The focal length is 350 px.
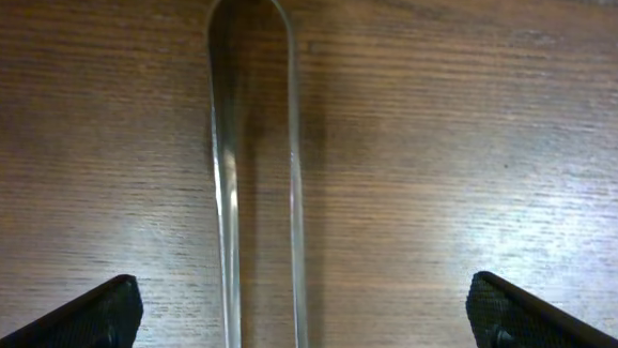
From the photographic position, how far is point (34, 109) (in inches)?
4.23

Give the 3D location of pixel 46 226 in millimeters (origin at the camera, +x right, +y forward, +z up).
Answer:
(-96, 126, -19)

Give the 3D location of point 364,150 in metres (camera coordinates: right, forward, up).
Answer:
(0.018, 0.116, 0.008)

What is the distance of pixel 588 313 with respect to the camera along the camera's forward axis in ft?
0.50

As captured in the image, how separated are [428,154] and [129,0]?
0.10 metres

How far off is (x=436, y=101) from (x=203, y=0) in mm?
76

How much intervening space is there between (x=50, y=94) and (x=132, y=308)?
70mm

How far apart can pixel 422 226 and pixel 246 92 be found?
0.262 ft

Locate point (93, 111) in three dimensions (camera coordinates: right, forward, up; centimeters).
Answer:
(-6.8, 10.8, 2.0)

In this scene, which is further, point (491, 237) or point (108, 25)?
point (491, 237)

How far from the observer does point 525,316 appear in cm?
7.2

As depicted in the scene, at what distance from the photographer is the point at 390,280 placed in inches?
5.55

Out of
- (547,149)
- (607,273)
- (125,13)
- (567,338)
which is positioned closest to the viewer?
(567,338)

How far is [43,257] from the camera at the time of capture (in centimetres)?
13.2

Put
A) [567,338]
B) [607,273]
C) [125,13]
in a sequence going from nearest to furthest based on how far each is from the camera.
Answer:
[567,338] → [125,13] → [607,273]

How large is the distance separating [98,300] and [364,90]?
0.293 ft

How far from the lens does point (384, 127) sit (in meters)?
0.11

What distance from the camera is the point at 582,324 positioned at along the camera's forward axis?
0.07 meters

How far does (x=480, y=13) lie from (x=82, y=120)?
0.13 m

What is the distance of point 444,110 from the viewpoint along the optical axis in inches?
4.37

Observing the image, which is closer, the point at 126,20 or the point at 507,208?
the point at 126,20

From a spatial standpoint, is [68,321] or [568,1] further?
[568,1]

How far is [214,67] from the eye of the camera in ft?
0.34
